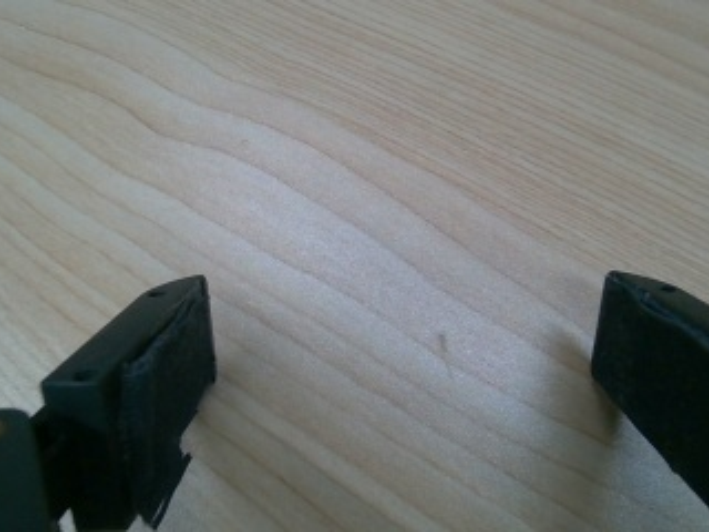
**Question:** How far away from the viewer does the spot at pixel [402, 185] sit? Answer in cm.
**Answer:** Maybe 12.5cm.

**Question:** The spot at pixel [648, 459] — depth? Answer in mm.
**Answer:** About 92mm.

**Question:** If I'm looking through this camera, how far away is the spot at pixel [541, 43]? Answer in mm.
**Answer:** Somewhere near 152mm.

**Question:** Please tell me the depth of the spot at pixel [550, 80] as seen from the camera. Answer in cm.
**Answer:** Maybe 14.3cm.

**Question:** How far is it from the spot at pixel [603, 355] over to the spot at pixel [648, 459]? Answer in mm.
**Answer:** They're about 23mm apart.

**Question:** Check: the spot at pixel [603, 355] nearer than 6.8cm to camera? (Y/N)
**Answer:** N

